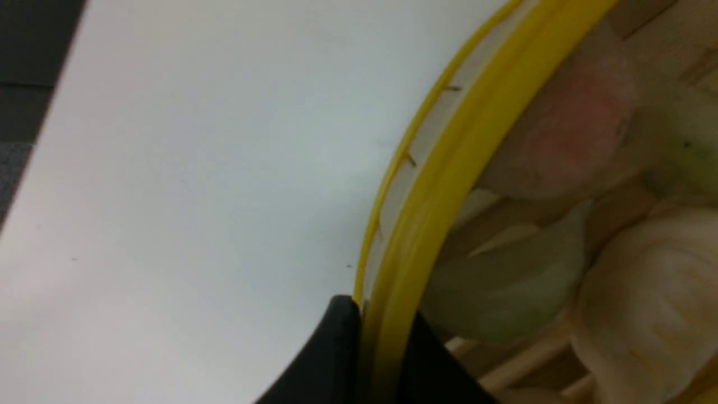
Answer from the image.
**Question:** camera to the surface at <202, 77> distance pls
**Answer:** roughly 16.3 centimetres

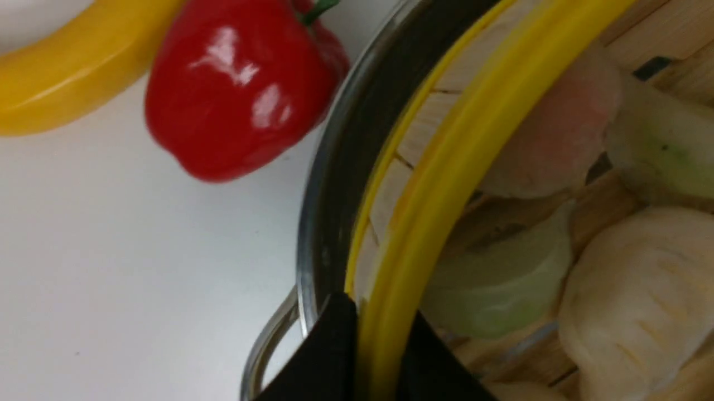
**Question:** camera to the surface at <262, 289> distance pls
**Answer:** roughly 25.6 centimetres

